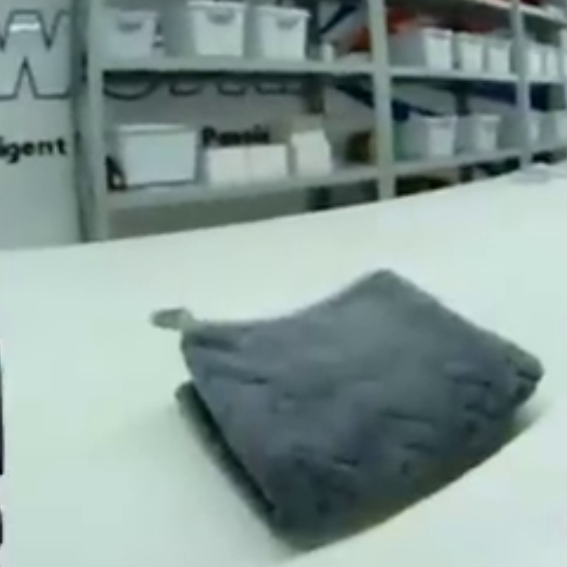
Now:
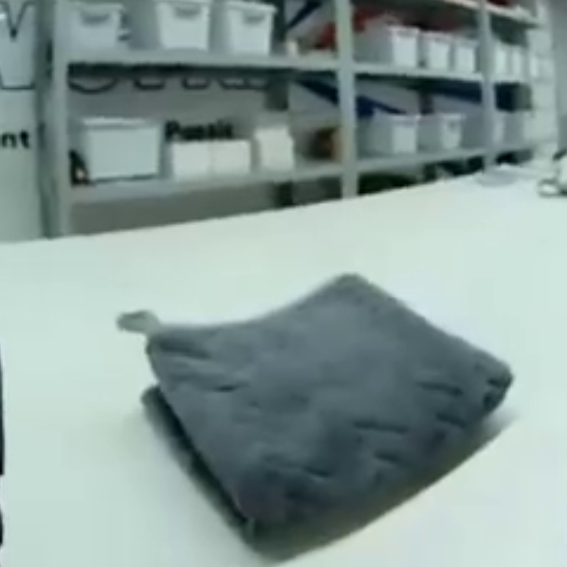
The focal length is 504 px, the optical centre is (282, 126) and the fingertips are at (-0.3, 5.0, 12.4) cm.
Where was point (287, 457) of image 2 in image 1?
[316, 447]
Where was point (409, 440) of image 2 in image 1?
[438, 431]
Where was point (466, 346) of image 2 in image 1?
[497, 339]
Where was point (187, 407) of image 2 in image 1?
[219, 401]
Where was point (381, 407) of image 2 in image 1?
[410, 399]
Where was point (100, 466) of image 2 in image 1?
[131, 459]
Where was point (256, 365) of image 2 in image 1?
[288, 359]
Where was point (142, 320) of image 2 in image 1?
[177, 317]
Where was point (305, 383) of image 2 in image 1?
[336, 377]
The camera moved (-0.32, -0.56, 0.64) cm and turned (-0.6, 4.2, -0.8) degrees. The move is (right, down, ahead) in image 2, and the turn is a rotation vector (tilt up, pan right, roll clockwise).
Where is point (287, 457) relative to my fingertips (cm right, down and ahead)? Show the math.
Same point in image 1: (316, 447)
Lens distortion: too large to triangulate
Estimated depth ≈ 19.9 cm
Right of the camera ≈ 0.2 cm
Down from the camera ≈ 15.5 cm
From the fingertips = (right, down, depth) − fingertips = (0.2, 15.5, 19.9) − (-0.3, 5.0, 12.4) = (0.5, 10.5, 7.5) cm
If I closed now, would that point be between the fingertips? no
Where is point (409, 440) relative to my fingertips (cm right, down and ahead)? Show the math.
Same point in image 1: (438, 431)
Lens distortion: too large to triangulate
Estimated depth ≈ 21.4 cm
Right of the camera ≈ 6.5 cm
Down from the camera ≈ 16.0 cm
From the fingertips = (right, down, depth) − fingertips = (6.5, 16.0, 21.4) − (-0.3, 5.0, 12.4) = (6.8, 11.0, 9.0) cm
If I closed now, would that point be between the fingertips? no
